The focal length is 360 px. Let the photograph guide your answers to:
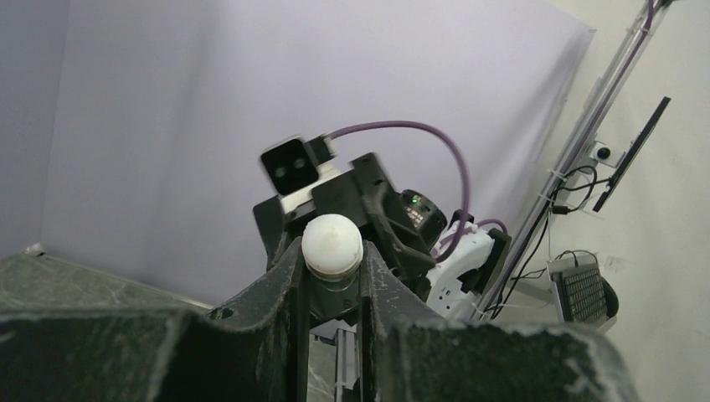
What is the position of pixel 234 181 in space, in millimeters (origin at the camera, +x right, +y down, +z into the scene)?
(-259, -48, 784)

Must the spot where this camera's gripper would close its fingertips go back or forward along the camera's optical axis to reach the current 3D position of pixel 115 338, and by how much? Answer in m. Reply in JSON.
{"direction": "back", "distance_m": 0.116}

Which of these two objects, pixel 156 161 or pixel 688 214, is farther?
pixel 688 214

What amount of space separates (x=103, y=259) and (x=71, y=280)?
10.5 centimetres

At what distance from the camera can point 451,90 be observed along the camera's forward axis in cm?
77.6

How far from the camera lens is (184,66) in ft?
2.329

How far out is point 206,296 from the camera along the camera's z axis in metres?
0.863

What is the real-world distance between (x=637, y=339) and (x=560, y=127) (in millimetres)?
865

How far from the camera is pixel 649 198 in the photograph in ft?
3.324

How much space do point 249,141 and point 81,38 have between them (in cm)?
36.6

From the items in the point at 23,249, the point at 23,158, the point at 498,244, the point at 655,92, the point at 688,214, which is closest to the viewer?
the point at 498,244

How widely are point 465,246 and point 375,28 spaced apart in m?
0.483

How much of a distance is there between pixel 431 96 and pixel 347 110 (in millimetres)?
183

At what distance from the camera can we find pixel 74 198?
0.783 meters

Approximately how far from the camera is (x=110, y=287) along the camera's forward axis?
750mm

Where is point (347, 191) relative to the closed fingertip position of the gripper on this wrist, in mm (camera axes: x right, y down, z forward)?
(2, -26, 117)

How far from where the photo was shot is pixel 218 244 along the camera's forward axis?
0.826m

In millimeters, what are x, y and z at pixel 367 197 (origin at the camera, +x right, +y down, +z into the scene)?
(8, -4, 228)

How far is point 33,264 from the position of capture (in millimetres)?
733

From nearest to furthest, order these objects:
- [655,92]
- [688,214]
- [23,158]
[23,158]
[655,92]
[688,214]

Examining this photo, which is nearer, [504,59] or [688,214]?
[504,59]

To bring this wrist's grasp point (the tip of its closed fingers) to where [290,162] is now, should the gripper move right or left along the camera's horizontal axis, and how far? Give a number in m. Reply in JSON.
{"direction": "left", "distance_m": 0.046}

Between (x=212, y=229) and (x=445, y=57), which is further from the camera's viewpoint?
(x=212, y=229)

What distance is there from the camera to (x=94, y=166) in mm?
763

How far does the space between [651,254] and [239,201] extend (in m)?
1.198

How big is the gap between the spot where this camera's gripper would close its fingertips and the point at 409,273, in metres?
0.081

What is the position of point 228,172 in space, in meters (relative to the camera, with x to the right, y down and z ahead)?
(-0.271, -0.067, 0.777)
